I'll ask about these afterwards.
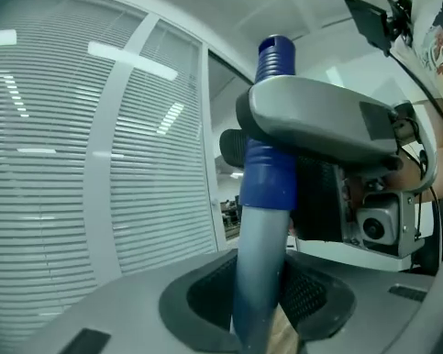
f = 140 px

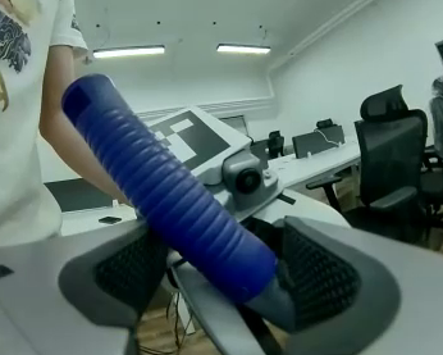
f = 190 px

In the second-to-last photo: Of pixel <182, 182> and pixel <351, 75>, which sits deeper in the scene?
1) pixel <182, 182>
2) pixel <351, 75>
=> 2
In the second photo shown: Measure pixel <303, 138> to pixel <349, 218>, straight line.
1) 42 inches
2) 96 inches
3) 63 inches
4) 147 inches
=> 1
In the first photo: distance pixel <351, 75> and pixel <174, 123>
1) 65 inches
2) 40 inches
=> 1
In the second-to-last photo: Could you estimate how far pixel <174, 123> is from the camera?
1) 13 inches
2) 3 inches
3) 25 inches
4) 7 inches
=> 3
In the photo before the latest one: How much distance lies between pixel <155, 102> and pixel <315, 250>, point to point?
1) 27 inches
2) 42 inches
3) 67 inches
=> 3
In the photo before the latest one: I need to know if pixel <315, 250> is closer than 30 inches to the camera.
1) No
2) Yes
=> 1
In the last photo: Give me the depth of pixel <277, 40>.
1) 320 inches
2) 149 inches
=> 2
